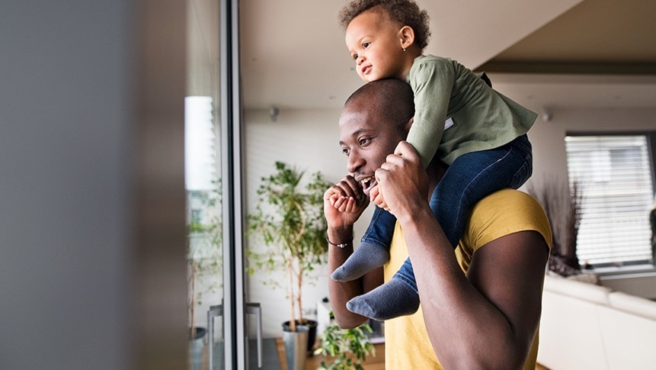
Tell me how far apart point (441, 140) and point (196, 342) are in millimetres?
456

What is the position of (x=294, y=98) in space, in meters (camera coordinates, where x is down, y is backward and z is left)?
(-0.89, -4.32, 0.35)

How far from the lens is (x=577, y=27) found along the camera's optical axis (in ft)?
10.3

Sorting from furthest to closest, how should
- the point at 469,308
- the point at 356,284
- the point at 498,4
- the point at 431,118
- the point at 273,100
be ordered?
1. the point at 273,100
2. the point at 498,4
3. the point at 356,284
4. the point at 431,118
5. the point at 469,308

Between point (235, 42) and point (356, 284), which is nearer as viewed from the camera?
point (356, 284)

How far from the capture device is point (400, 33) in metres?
0.67

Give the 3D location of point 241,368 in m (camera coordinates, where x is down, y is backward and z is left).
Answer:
(0.63, -1.43, 0.30)

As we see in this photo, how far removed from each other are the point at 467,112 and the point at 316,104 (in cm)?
400

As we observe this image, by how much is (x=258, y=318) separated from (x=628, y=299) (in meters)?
2.17

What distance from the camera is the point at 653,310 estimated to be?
219 cm

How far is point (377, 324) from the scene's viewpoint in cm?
431

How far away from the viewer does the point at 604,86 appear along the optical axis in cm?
418

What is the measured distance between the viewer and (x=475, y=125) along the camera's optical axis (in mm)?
663

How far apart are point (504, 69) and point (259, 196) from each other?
2.74 m

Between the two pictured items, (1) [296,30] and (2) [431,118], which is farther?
(1) [296,30]

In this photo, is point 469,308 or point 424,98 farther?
point 424,98

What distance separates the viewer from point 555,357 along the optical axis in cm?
299

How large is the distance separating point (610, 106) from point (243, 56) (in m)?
4.59

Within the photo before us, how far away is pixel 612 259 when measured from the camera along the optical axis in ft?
16.9

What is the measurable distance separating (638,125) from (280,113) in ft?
15.0

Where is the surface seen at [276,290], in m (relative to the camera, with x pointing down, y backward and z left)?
(1.16, -4.61, 0.56)

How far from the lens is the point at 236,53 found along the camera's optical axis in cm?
139

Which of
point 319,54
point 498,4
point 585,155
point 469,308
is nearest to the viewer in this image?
point 469,308
